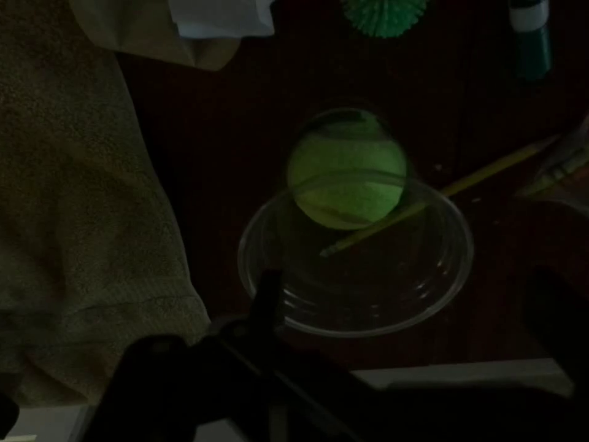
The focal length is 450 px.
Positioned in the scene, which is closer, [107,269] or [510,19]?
[510,19]

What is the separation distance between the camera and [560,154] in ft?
0.853

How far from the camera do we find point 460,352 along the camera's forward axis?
40.8cm

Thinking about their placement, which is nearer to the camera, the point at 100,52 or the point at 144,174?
the point at 100,52

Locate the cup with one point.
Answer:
[369, 288]

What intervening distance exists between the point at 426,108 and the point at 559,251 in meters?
0.162

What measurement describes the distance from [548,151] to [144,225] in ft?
0.840

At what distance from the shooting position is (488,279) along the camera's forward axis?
0.342m

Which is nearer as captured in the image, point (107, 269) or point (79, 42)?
point (79, 42)

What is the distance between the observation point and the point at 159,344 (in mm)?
107

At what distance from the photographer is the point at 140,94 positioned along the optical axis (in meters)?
0.249

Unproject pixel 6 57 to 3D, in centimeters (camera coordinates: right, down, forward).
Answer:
(-13.8, -7.9, 22.7)

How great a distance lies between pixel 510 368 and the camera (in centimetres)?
42.1

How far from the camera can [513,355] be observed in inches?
16.14

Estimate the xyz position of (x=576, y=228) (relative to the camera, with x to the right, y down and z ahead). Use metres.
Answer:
(0.196, 0.005, 0.301)

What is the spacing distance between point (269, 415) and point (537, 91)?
22.6cm

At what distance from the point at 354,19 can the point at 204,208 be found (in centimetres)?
15.9

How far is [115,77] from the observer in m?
0.238
